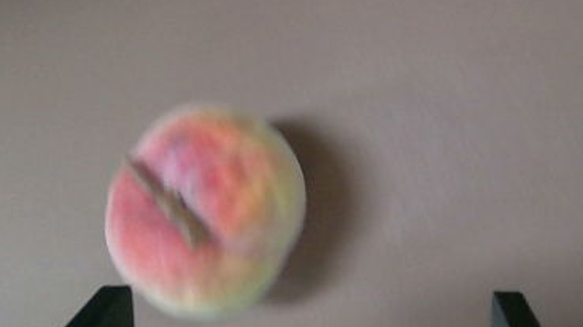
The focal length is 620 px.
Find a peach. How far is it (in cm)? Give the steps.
Location: (207, 192)
Edges: (156, 305), (250, 118)
Size in the image = √((250 − 156)² + (305 − 118)²) = 209 px
Real size ≈ 7.5 cm
Distance from the camera = focal length × real size / size in the image = 620 × 7.5 / 209 = 22.2 cm
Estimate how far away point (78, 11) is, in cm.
34.6
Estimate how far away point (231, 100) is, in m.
0.299
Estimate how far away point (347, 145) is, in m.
0.272
